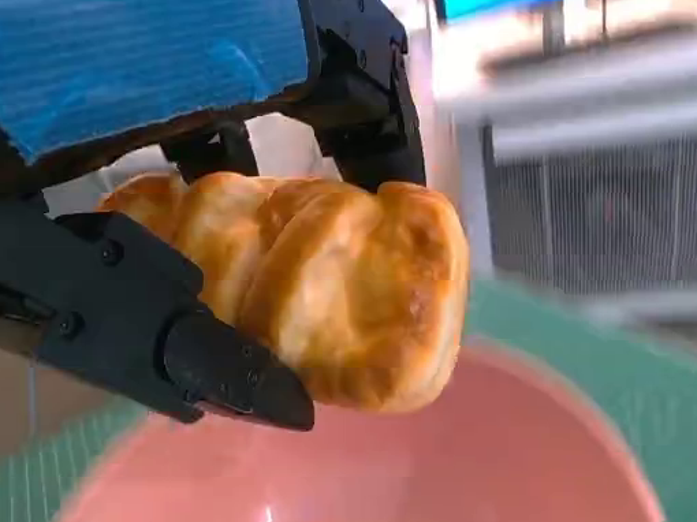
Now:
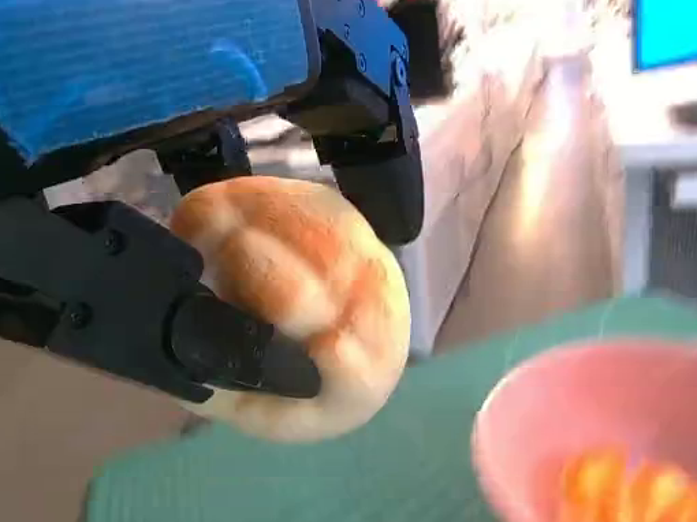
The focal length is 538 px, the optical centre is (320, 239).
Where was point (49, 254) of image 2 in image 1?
on the gripper
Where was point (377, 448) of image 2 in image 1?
hidden
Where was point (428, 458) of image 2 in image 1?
hidden
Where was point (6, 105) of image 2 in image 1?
on the gripper
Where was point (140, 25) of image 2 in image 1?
on the gripper
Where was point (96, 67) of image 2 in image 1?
on the gripper
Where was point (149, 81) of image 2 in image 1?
on the gripper
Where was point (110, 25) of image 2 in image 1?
on the gripper
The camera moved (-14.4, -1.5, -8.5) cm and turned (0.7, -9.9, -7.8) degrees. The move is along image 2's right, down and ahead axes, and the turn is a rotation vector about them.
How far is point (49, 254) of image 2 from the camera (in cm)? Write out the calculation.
Match in image 1: it moves with the camera, so can't triangulate
Depth by eye ≈ 7.4 cm
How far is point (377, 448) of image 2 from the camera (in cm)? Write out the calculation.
Match in image 1: hidden, so can't triangulate
Depth by eye ≈ 42.4 cm
